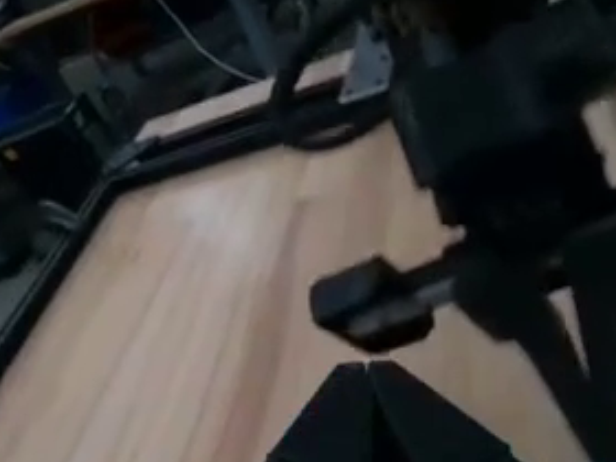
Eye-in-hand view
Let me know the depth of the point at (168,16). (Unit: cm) 325.4 cm.
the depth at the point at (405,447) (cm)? 7.6 cm.
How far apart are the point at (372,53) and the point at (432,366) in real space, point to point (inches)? 16.5 in.
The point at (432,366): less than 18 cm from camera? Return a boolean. False
